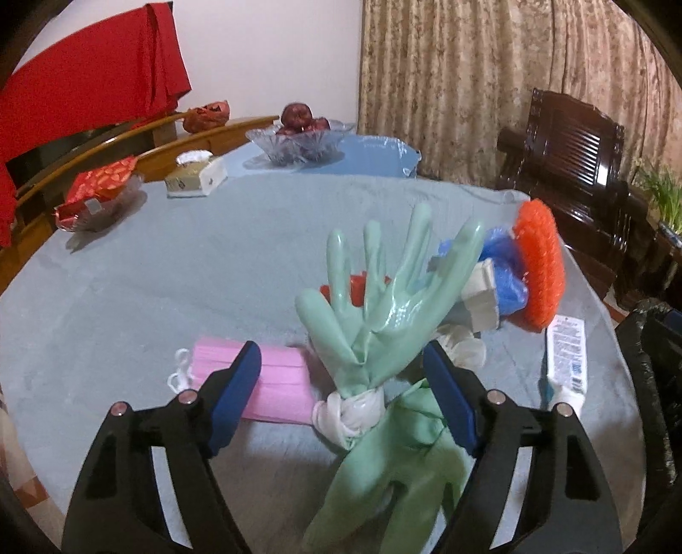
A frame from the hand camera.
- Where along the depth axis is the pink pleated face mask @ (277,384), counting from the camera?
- Approx. 14.1 cm.
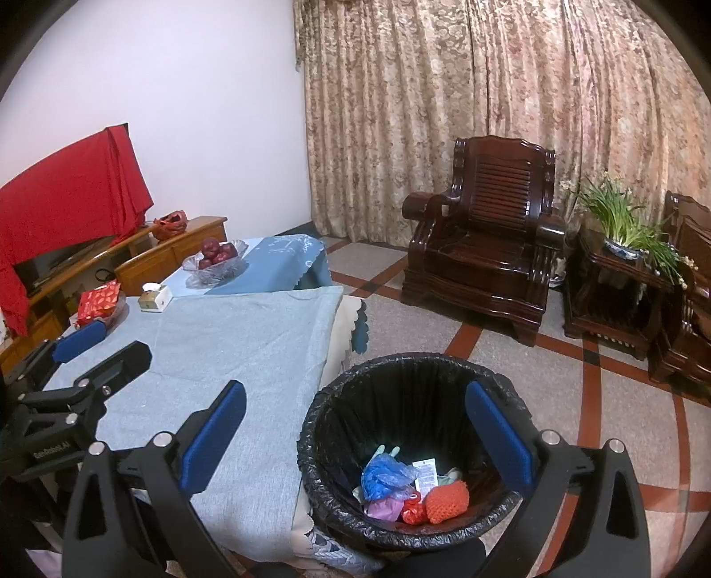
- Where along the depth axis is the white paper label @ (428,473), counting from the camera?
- Approx. 46.0 cm.
